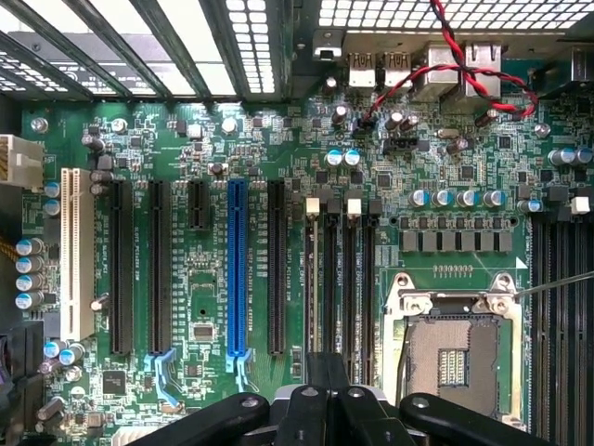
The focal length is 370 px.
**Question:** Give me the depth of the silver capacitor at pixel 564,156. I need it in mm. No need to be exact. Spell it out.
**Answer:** One hundred ninety millimetres.

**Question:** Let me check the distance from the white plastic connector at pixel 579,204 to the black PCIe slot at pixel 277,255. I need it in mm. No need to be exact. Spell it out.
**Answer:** One hundred fifty-three millimetres.

